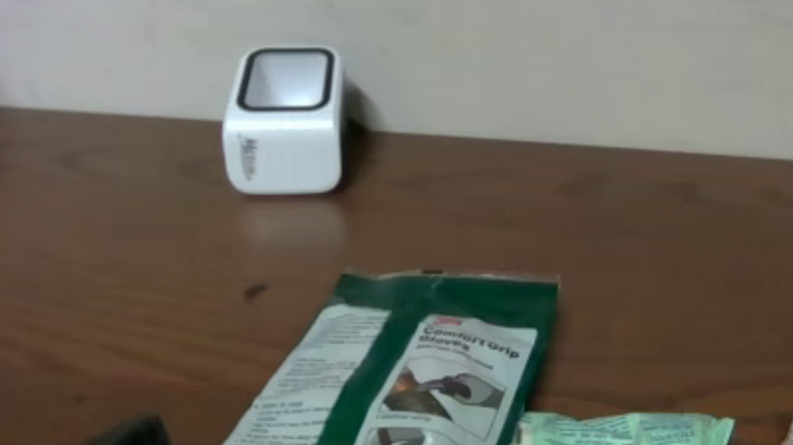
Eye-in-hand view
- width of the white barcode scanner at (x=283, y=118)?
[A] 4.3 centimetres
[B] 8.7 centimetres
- [B] 8.7 centimetres
